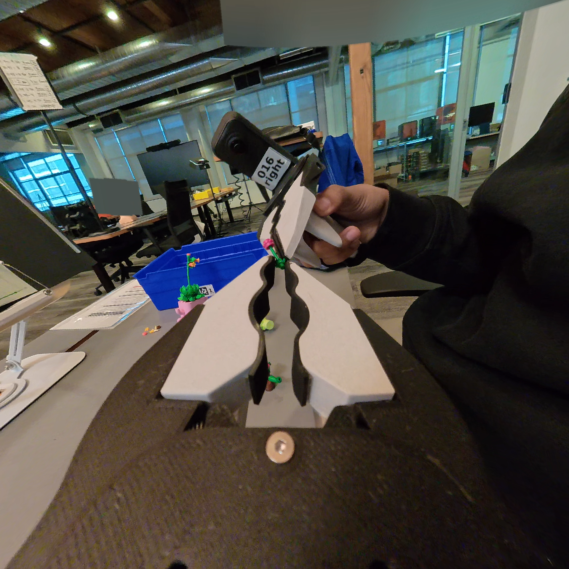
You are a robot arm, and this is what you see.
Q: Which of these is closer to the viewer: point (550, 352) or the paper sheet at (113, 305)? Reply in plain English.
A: It's point (550, 352).
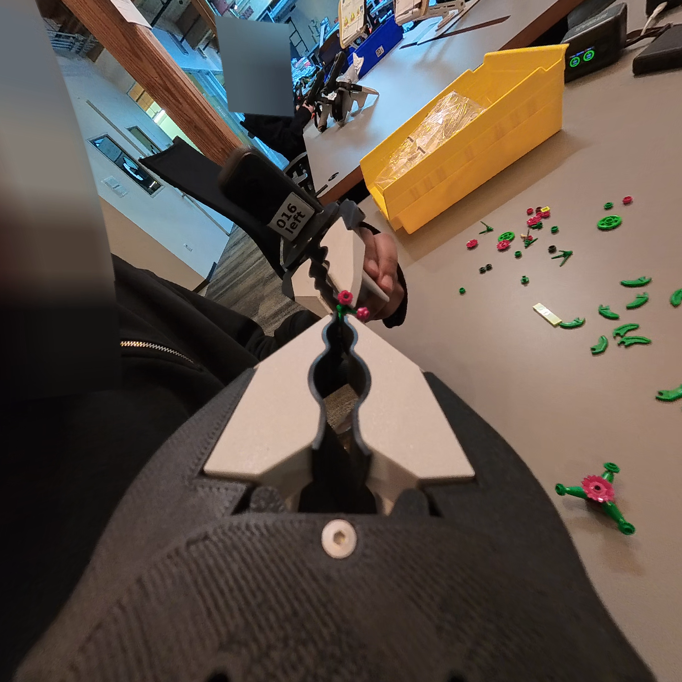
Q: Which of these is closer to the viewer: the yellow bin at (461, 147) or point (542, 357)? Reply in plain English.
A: It's point (542, 357).
